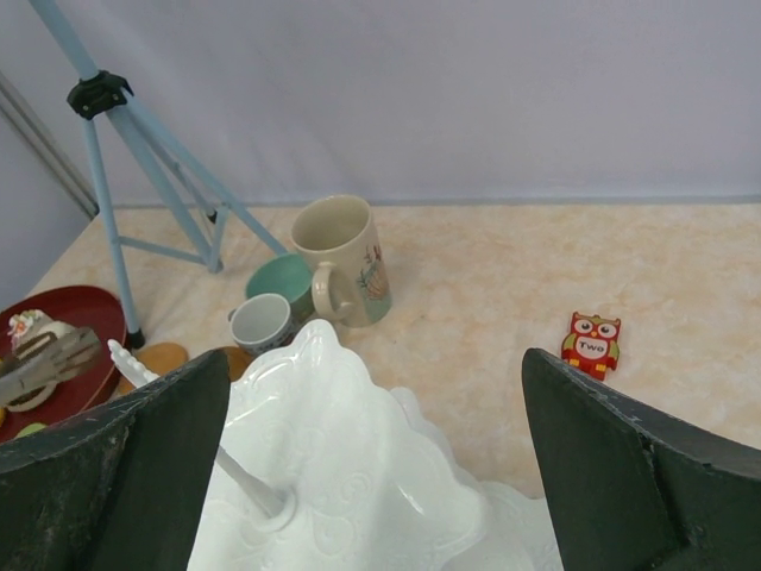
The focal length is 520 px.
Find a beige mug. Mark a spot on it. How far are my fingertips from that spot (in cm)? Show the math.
Where the fingertips would meet: at (375, 360), depth ~ 14.9 cm
Beige mug: at (341, 306), depth ~ 57.5 cm
Forward = object depth - fingertip depth = 57.5 - 14.9 = 42.6 cm
Right of the fingertips ~ -4.9 cm
Down from the fingertips ~ -0.1 cm
Distance = sqrt(forward**2 + right**2 + down**2) = sqrt(42.6**2 + (-4.9)**2 + (-0.1)**2) = 42.9 cm
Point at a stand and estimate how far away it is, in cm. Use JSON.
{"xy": [100, 95], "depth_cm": 51.3}
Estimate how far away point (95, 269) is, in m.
0.828
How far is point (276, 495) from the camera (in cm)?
22.9
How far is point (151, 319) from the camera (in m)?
0.718
